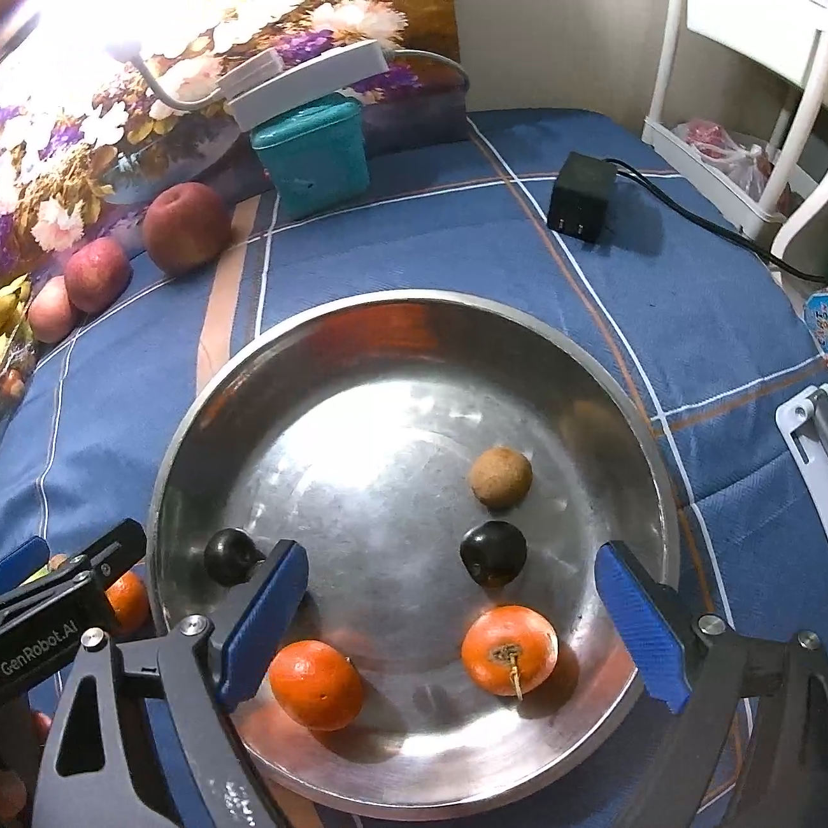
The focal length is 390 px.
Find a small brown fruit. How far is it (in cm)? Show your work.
Pixel: (500, 476)
Edges: (479, 503), (521, 453)
Size in the image = sqrt((521 - 479)^2 + (503 - 453)^2) = 65 px
Actual size: about 2.6 cm
Depth = focal length * actual size / size in the image = 390 * 2.6 / 65 = 15.6 cm
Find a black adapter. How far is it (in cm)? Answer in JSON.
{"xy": [579, 188], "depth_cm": 19.6}
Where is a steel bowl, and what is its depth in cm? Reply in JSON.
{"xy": [196, 446], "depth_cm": 16.1}
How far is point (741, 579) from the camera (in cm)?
14.4
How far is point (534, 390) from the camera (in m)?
0.176
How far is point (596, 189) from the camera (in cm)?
19.7
